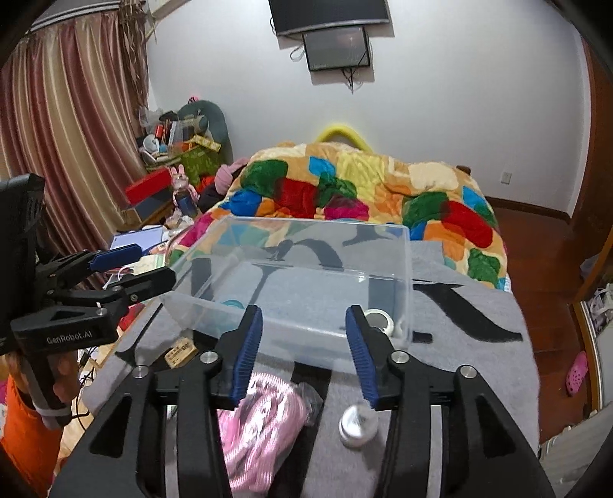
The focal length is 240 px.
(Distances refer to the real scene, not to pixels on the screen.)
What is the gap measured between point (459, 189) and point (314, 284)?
0.611m

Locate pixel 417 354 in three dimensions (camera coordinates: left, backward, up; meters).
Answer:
(-0.116, -0.200, -0.100)

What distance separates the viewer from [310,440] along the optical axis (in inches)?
6.04

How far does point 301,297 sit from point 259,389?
135 millimetres

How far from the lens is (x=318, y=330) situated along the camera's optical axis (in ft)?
0.546

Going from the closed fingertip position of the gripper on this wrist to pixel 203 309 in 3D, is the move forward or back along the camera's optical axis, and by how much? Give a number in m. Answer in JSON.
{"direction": "forward", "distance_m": 0.077}

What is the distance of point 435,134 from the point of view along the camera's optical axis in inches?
49.53

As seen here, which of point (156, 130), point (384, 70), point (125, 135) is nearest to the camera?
point (384, 70)

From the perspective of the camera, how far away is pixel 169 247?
2.102ft

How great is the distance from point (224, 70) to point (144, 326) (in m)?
1.845

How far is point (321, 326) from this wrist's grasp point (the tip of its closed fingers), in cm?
13.1

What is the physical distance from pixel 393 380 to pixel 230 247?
0.320m

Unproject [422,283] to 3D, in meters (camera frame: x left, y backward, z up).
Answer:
(-0.158, -0.279, -0.038)

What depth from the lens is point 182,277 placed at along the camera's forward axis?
262 millimetres

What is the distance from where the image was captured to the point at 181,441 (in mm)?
39

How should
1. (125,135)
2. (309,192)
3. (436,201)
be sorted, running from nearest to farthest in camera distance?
(436,201) → (309,192) → (125,135)

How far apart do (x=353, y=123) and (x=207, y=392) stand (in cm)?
168.3

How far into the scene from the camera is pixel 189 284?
10.87 inches

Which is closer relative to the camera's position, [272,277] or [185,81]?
[272,277]

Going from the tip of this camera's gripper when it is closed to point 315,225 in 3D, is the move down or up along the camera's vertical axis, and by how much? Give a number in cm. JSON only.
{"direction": "up", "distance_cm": 7.2}

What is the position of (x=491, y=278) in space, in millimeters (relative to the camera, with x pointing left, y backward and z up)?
(-424, -398, -53)

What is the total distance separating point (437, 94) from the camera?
1069mm

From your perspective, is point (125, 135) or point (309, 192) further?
point (125, 135)

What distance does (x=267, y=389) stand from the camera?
0.570 ft

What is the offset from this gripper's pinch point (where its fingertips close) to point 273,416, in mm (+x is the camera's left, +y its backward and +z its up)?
(23, -29, -95)

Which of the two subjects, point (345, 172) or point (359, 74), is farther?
point (359, 74)

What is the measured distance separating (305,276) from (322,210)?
44.1cm
